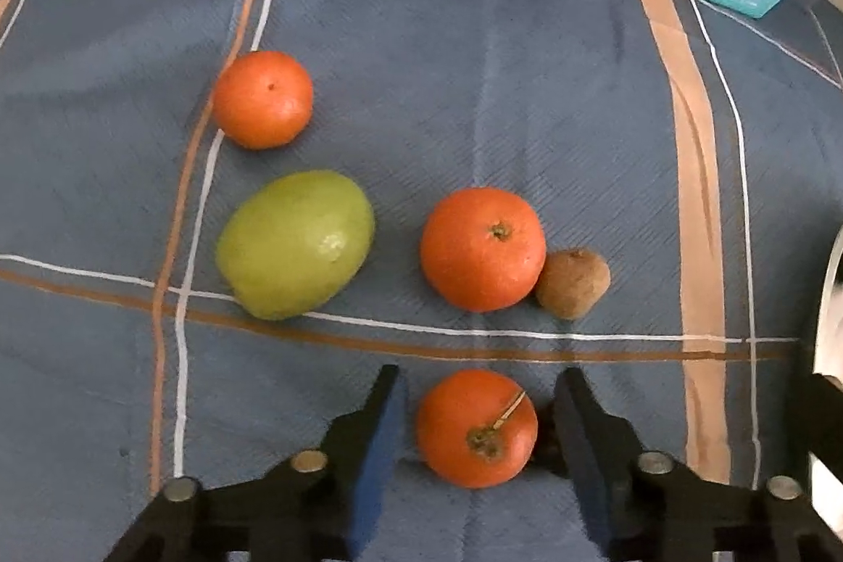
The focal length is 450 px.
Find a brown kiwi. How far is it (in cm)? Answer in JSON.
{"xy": [572, 283], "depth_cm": 14.5}
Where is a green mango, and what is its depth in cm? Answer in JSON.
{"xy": [296, 244], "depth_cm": 11.7}
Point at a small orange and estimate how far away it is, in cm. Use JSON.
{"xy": [261, 99], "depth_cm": 13.0}
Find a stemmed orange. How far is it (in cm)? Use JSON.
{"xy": [477, 428], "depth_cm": 11.8}
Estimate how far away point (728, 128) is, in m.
0.203
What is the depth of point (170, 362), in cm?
12.4
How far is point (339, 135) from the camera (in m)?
0.158
